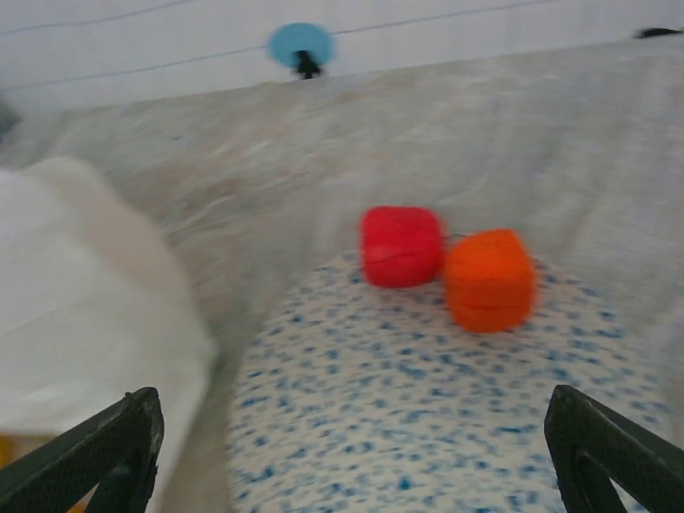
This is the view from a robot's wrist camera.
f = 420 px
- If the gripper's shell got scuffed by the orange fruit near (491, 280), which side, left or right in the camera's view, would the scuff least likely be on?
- Left.
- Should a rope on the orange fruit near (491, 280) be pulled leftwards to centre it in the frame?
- Yes.
